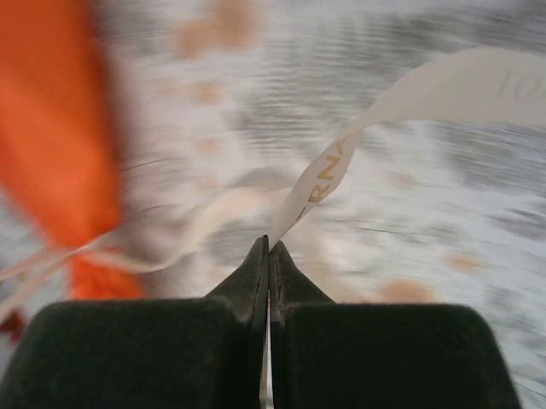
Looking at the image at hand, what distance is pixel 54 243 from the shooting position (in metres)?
0.318

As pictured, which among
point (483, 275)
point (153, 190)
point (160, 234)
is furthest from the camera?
point (160, 234)

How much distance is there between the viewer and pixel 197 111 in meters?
0.268

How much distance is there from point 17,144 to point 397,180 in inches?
11.42

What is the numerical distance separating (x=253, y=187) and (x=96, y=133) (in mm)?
132

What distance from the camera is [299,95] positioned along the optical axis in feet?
0.737

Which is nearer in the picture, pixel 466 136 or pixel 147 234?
pixel 466 136

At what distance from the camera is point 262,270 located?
0.103 meters

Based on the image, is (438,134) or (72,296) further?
(72,296)

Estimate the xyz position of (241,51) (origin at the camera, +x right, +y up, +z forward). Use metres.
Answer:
(-0.023, 0.105, 0.232)

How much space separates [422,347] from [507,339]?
9.89 inches

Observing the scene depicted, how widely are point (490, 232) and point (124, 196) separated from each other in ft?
1.057

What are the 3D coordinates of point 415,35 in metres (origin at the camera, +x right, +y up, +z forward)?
(0.077, 0.092, 0.182)

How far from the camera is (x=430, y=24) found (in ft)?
0.581

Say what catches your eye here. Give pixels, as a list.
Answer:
- paper (322, 181)

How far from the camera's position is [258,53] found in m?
0.226

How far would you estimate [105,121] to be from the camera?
10.91 inches

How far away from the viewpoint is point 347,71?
205mm
